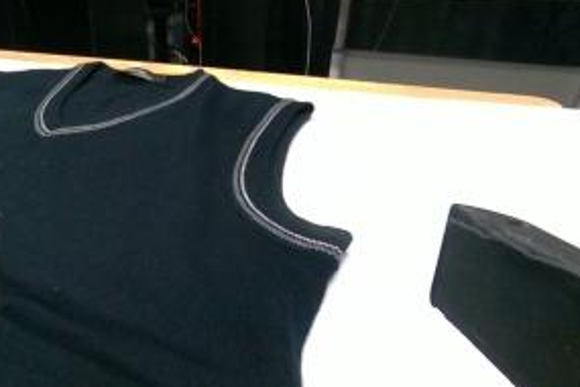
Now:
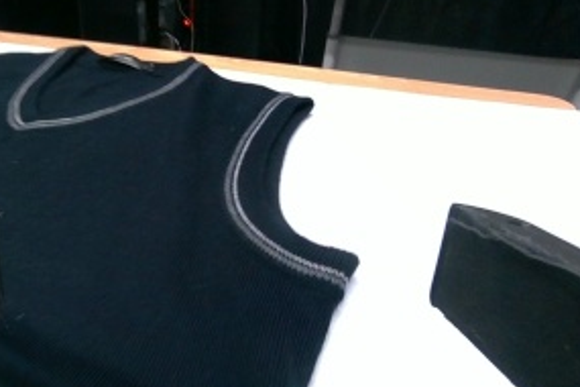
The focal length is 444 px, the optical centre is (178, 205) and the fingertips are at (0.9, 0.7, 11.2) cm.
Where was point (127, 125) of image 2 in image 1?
[143, 130]
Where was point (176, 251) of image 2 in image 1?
[190, 233]
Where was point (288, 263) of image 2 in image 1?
[290, 240]
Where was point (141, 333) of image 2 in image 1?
[161, 298]
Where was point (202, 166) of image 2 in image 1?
[212, 162]
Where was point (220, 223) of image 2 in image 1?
[229, 209]
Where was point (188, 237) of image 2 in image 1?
[200, 221]
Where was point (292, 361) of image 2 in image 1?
[292, 317]
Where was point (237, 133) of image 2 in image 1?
[243, 134]
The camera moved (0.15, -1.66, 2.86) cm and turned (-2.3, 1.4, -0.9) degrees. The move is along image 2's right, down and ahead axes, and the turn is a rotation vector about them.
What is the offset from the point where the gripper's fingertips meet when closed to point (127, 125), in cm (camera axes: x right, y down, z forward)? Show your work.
In image 1: (143, 130)
Lens distortion: small
With the camera's turn undone = (143, 130) rotated by (2.3, -1.4, 0.9) degrees = (133, 111)
Disparity in y = 111 - 125 = -14 px
Pixels from centre = 111 - 205 = -94 px
Depth = (focal length * move down - pixels from centre * move ahead) / disparity = (444 * (-1.66) - (-94) * 2.86) / (-14) = (-737.04 - (-268.84)) / (-14) = -468.2 / (-14) = 33.4 cm
Right of the camera = (x - centre x) * depth / focal length = (127 - 178) * 33.4 / 444 = -3.8 cm
Down from the camera = (y - centre y) * depth / focal length = (125 - 205) * 33.4 / 444 = -6.0 cm
Offset = (right, down, depth) - fingertips = (-3.8, -6.0, 33.4) - (0.9, 0.7, 11.2) = (-4.7, -6.7, 22.2) cm
Between the fingers? no
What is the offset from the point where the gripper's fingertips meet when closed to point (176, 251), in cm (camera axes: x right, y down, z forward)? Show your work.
In image 1: (190, 233)
Lens distortion: small
With the camera's turn undone = (190, 233) rotated by (2.3, -1.4, 0.9) degrees = (179, 215)
Disparity in y = 215 - 251 = -36 px
Pixels from centre = 215 - 205 = 10 px
Depth = (focal length * move down - pixels from centre * move ahead) / disparity = (444 * (-1.66) - 10 * 2.86) / (-36) = (-737.04 - 28.6) / (-36) = -765.64 / (-36) = 21.3 cm
Right of the camera = (x - centre x) * depth / focal length = (176 - 178) * 21.3 / 444 = -0.1 cm
Down from the camera = (y - centre y) * depth / focal length = (251 - 205) * 21.3 / 444 = 2.2 cm
Offset = (right, down, depth) - fingertips = (-0.1, 2.2, 21.3) - (0.9, 0.7, 11.2) = (-1.0, 1.5, 10.1) cm
Between the fingers? no
